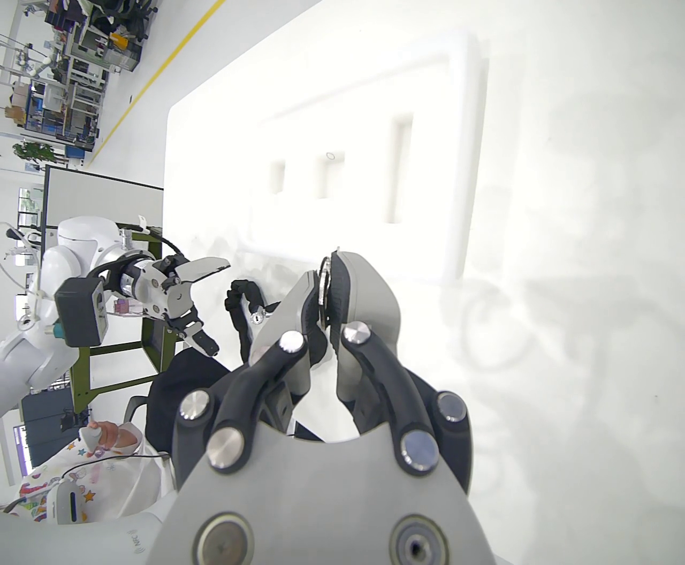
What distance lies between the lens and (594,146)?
0.163 m

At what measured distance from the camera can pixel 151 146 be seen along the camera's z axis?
2.936 metres

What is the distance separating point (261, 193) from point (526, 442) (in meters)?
0.396

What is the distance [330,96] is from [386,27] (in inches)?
3.77

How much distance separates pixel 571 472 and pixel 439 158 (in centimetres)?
26.7

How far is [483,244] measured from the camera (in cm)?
21.7

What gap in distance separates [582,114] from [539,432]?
0.801 ft

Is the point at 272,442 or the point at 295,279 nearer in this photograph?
the point at 272,442

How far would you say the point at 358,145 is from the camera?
0.253 meters

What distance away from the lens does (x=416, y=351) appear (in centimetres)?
26.1

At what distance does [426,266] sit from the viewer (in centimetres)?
20.8

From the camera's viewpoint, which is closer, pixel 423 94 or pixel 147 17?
pixel 423 94

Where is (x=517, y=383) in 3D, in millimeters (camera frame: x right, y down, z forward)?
(153, 90, 203)

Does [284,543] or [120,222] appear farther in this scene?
[120,222]

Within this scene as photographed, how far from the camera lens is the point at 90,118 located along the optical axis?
477.0cm

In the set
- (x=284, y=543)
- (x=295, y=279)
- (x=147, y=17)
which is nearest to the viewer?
(x=284, y=543)

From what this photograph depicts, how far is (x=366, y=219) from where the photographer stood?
251mm

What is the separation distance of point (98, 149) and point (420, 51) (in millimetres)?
7046

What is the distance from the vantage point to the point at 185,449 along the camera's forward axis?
61 mm

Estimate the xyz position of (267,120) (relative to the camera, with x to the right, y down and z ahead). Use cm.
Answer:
(-8.8, -20.6, 33.3)

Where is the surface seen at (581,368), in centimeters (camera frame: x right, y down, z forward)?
(18.4, 6.9, 17.5)

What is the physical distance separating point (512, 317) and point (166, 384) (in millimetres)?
825

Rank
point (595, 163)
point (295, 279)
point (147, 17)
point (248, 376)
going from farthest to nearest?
point (147, 17)
point (295, 279)
point (595, 163)
point (248, 376)
